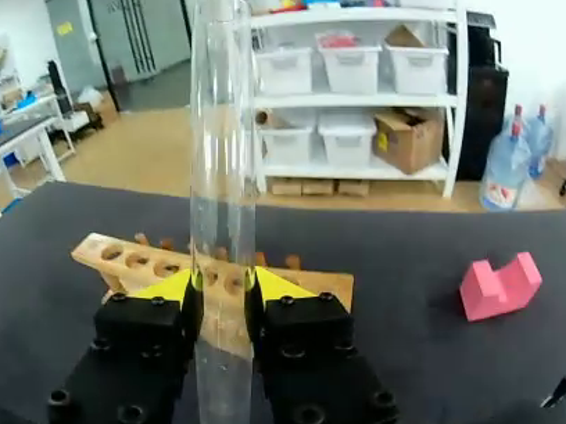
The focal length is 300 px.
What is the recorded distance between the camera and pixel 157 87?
331.2cm

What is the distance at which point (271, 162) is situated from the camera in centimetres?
169.8

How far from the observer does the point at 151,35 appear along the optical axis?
2.85 meters

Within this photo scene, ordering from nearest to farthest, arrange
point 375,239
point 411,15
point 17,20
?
point 375,239 → point 411,15 → point 17,20

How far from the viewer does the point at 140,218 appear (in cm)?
39.8

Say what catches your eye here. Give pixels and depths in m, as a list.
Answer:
- rack [115, 255]: 0.228 m

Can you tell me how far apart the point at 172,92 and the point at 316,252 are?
12.025ft

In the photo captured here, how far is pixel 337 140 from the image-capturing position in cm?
147.7

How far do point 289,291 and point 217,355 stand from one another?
0.03 metres

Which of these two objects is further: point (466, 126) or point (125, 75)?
point (125, 75)

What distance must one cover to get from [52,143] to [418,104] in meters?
4.06

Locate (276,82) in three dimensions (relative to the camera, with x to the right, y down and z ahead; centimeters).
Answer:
(-1.8, -63.6, 135.1)

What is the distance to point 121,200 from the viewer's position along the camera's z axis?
17.26 inches

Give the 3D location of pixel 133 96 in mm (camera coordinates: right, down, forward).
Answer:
(-2023, -1560, 3415)

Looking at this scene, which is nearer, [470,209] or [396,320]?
[396,320]

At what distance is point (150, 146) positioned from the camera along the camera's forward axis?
2566 millimetres

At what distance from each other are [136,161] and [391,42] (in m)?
2.20

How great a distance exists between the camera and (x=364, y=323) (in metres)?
0.25
